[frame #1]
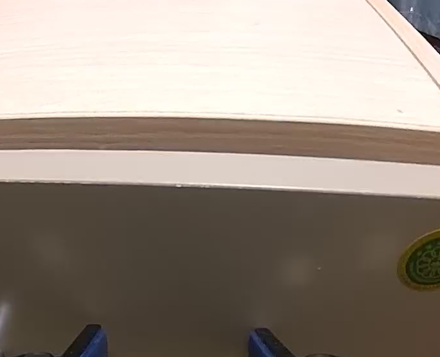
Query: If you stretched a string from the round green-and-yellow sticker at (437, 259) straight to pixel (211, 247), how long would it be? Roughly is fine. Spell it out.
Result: six centimetres
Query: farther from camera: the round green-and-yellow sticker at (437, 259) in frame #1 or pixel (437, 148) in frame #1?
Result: pixel (437, 148) in frame #1
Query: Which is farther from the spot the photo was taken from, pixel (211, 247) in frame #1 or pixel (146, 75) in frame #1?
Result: pixel (146, 75) in frame #1
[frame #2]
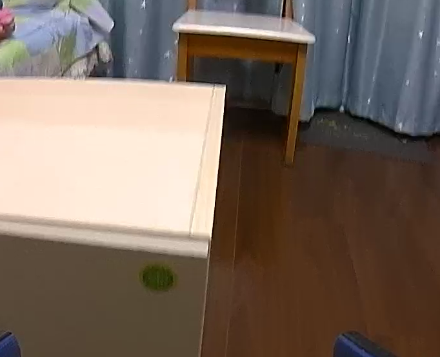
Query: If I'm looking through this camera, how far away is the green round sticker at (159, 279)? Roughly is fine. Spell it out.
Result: thirty-two centimetres
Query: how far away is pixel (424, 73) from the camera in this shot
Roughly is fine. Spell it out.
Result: one hundred sixty-seven centimetres
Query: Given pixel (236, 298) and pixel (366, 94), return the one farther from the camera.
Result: pixel (366, 94)
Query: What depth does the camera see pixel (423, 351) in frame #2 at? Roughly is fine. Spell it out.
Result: eighty-four centimetres
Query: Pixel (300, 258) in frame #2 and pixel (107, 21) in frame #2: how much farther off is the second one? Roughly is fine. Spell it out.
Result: forty-six centimetres
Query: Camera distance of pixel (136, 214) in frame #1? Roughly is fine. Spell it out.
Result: twelve centimetres
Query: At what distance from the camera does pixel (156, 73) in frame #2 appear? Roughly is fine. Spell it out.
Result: one hundred seventy-six centimetres
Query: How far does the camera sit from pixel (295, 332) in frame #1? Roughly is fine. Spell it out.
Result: fourteen centimetres
